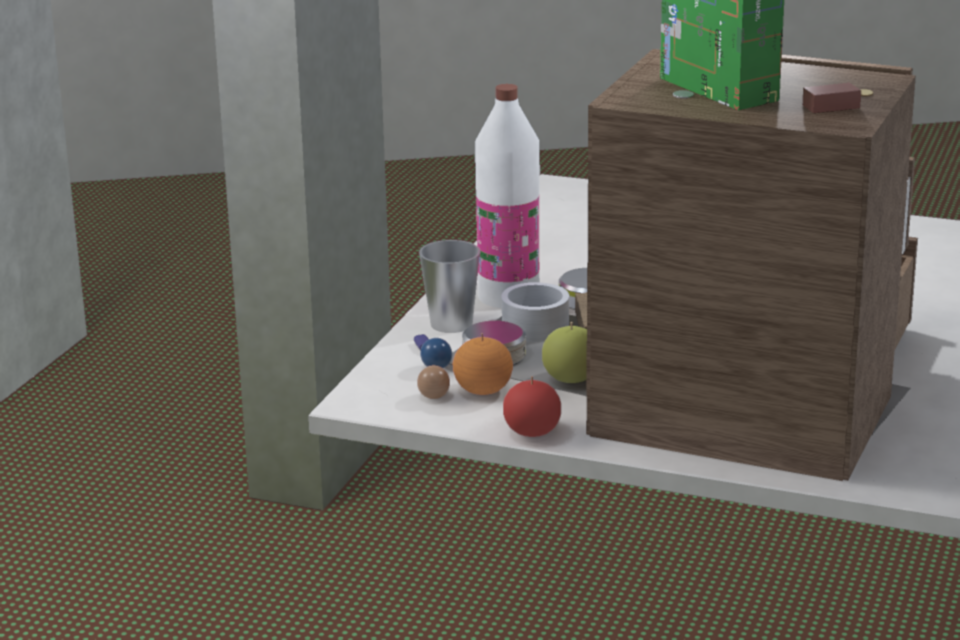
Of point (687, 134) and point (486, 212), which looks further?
point (486, 212)

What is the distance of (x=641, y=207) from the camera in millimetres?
2284

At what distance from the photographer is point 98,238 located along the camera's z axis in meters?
5.34

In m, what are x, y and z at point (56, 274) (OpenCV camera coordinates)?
(-0.983, -0.106, 4.600)

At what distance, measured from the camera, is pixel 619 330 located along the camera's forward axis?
235.9 centimetres

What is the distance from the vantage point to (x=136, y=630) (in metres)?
3.60

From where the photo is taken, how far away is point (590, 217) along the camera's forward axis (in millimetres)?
2319

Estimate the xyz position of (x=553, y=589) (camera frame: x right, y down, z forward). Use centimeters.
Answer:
(13.7, 50.4, 370.2)

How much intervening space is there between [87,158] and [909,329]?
350.3 centimetres

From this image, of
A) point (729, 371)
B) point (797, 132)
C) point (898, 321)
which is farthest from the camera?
point (898, 321)

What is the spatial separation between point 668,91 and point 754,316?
0.920 ft

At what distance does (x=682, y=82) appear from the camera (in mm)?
2315

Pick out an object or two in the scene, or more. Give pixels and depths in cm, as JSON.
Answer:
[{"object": "cup", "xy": [450, 283], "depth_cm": 268.0}, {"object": "ball", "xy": [433, 382], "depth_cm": 251.2}]

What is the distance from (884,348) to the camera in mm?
2422

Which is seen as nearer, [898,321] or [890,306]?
[890,306]

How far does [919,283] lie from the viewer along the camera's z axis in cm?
284.9

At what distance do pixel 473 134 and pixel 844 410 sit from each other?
367.7 cm

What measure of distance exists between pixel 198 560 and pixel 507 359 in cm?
147.7
